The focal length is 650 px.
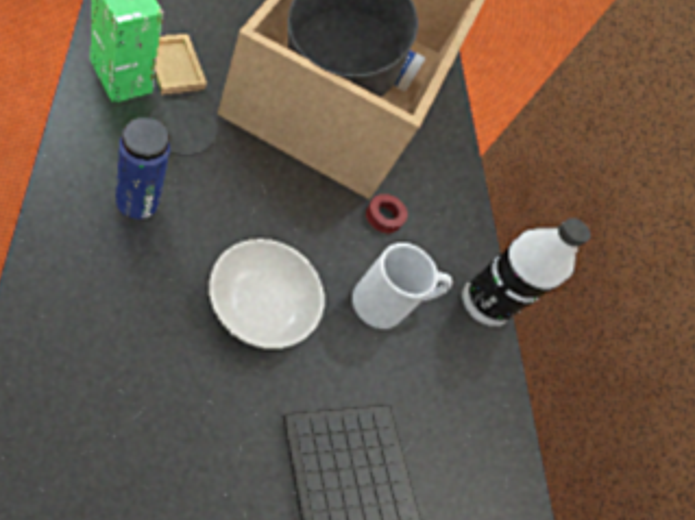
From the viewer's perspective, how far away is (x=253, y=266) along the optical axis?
2.777 feet

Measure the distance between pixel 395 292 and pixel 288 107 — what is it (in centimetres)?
29.4

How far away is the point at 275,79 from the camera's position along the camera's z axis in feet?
2.812

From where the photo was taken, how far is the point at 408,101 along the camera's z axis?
3.586 ft

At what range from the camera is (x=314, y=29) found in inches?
37.05

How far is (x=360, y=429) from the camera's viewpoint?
0.794 metres

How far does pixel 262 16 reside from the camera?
84.1cm

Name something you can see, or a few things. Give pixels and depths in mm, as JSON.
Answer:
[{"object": "jar", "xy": [142, 166], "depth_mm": 723}, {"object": "tray", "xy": [177, 66], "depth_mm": 968}, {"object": "mug", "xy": [406, 275], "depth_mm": 879}]

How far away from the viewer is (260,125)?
938mm

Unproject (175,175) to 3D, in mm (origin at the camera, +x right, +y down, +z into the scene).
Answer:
(-238, -118, 880)

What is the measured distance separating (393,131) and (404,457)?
0.390m

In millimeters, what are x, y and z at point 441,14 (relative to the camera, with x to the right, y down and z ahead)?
(158, -419, 1113)

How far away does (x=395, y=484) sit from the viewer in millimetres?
780

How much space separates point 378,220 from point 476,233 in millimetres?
159

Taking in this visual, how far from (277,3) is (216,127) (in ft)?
0.654
